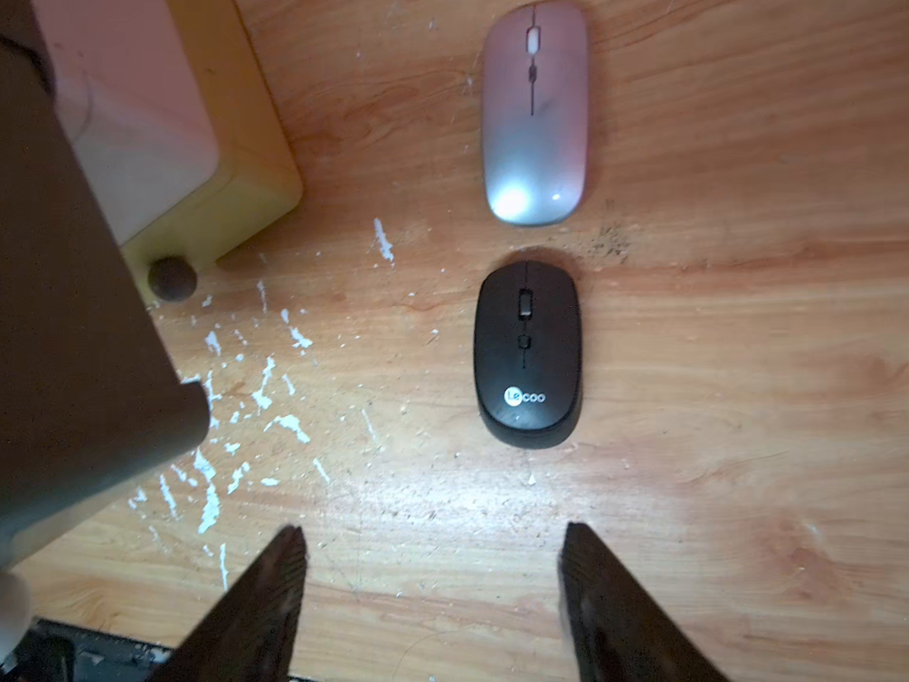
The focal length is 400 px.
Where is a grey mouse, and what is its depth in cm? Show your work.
Position in the image: (537, 49)
Endpoints: (482, 112), (588, 113)
Apparent size = √((588 - 482)² + (113 - 112)²) = 106 px
Real size ≈ 5.5 cm
Depth = focal length × real size / apparent size = 400 × 5.5 / 106 = 20.8 cm
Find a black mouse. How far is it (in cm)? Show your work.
Position in the image: (528, 323)
Endpoints: (473, 354), (581, 354)
Apparent size = 581 - 473 = 108 px
Real size ≈ 5.7 cm
Depth = focal length × real size / apparent size = 400 × 5.7 / 108 = 21.1 cm
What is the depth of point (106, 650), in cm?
36.3
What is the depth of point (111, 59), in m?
0.17
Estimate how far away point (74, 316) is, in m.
0.11
